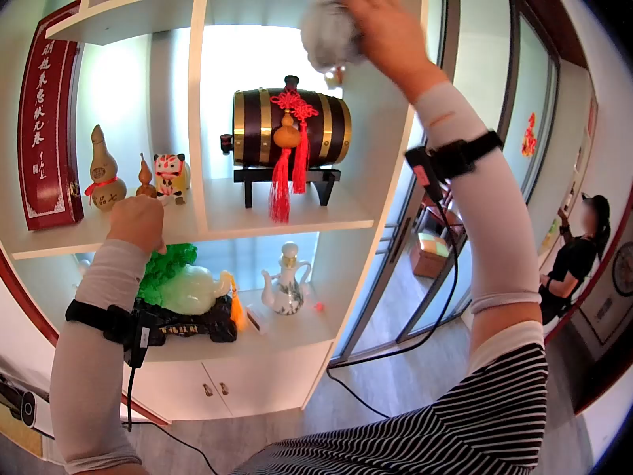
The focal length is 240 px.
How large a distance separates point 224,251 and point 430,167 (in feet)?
2.033

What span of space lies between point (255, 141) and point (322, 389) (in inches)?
58.46

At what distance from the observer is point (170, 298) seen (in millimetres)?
488

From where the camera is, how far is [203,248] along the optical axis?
2.300ft

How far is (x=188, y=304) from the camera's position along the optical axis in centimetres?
51.5

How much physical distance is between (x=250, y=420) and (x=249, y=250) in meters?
1.070

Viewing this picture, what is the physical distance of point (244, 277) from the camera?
0.769 m

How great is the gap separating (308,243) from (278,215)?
1.150 ft

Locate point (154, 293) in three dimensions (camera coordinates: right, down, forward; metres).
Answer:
(-0.364, 0.128, 0.451)

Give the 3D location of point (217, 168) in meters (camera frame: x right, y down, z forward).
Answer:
(-0.224, -0.158, 0.510)

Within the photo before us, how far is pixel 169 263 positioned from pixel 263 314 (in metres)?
0.308

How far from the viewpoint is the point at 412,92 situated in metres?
0.213

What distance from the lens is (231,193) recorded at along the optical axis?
536 millimetres

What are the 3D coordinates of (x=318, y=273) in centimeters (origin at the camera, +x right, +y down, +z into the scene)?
(0.6, 11.5, 78.5)

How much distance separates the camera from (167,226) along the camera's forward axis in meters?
0.361

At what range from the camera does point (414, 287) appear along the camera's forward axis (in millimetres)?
2200

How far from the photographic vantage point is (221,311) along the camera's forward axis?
0.572 m
